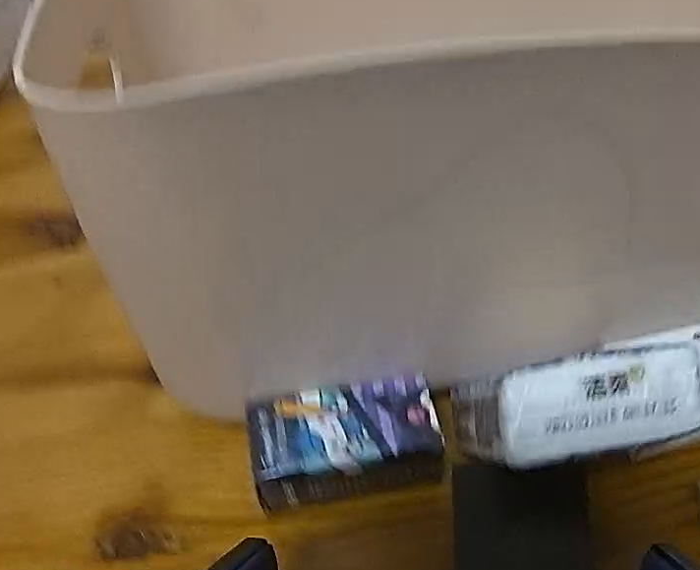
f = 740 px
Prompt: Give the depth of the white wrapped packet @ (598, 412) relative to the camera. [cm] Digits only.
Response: 14.3

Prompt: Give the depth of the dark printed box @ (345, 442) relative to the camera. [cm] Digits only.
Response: 18.3

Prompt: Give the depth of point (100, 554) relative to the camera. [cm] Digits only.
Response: 18.9

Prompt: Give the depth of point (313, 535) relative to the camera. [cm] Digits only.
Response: 18.8

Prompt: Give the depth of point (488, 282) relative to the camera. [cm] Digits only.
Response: 17.6

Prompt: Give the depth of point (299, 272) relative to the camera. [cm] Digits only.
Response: 16.4

